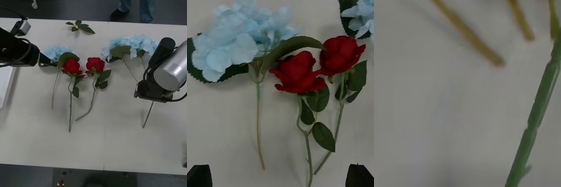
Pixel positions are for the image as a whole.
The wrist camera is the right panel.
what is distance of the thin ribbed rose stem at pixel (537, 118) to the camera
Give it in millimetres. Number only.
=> 181
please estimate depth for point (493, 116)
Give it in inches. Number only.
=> 7.0
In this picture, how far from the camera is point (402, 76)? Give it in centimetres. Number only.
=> 16.5
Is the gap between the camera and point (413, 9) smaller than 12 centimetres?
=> Nope.
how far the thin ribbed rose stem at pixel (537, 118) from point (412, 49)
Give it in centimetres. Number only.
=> 7.3
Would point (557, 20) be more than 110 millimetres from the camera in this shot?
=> Yep.
